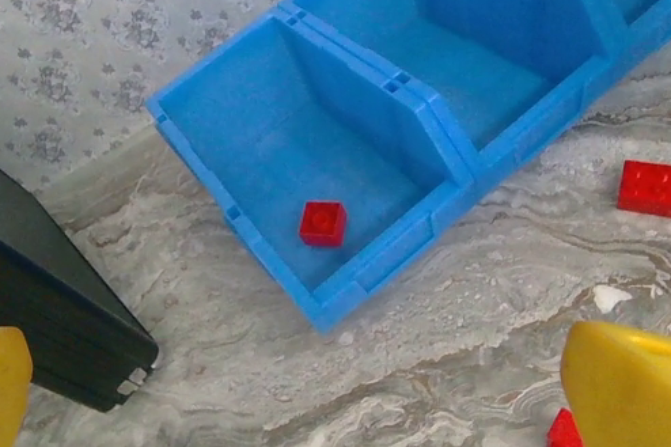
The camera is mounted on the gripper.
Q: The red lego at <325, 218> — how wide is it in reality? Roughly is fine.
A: A gripper closing on the red lego at <325, 218> needs an opening of about 4 cm.
